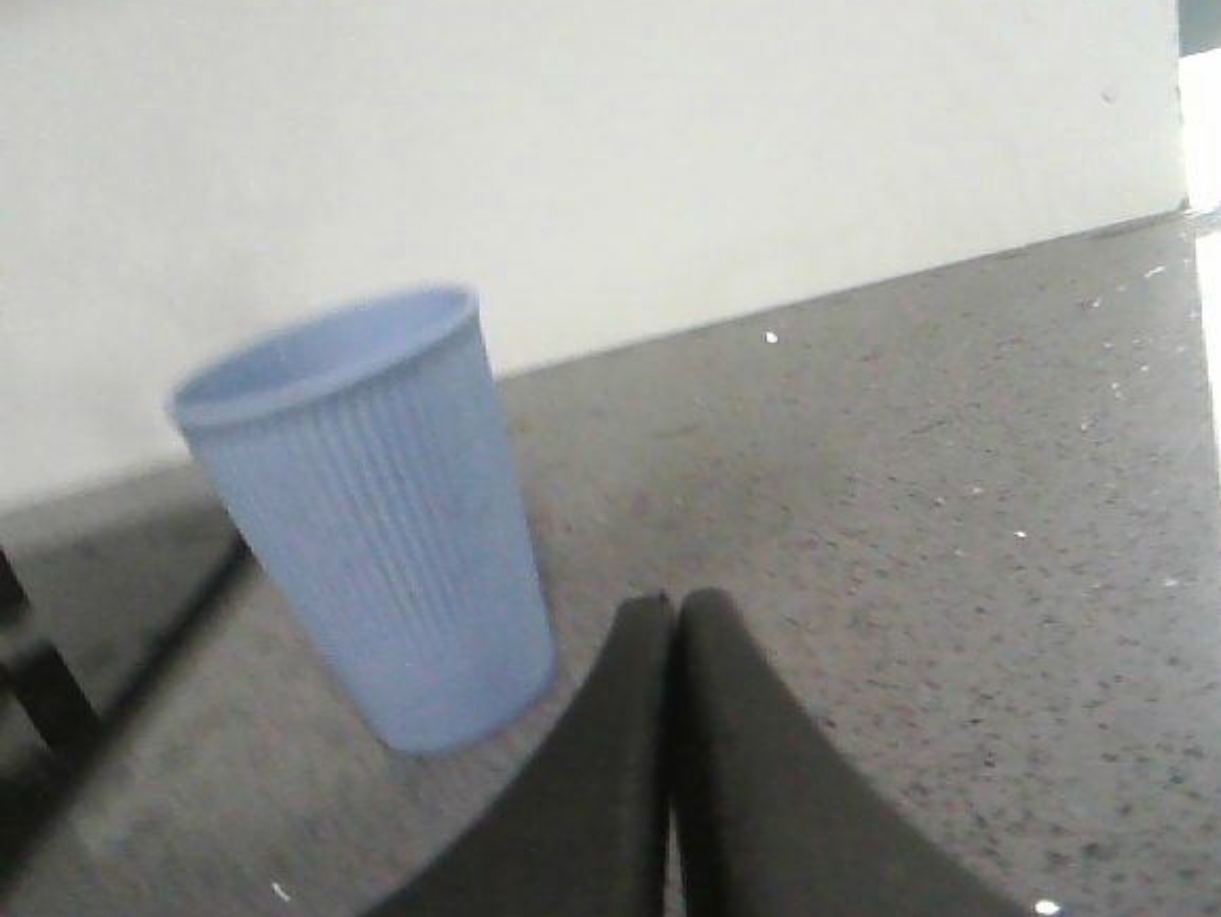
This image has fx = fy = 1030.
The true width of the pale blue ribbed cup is 6cm.
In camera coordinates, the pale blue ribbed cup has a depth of 24cm.
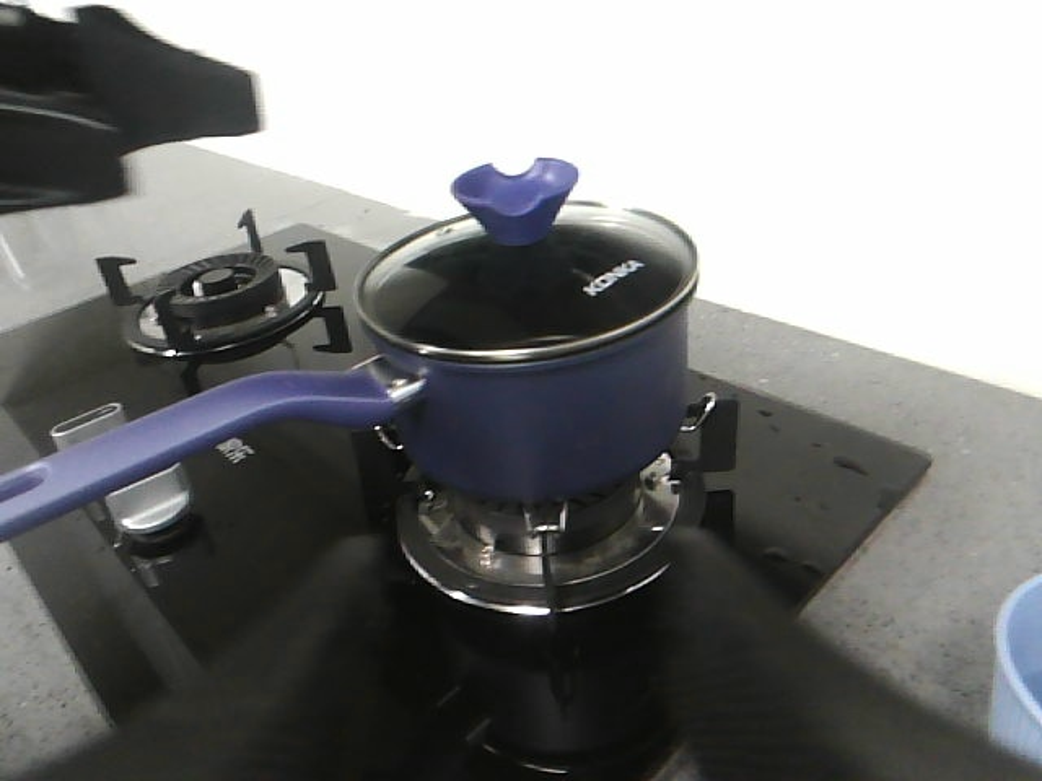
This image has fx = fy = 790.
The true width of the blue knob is 5cm.
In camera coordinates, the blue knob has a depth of 38cm.
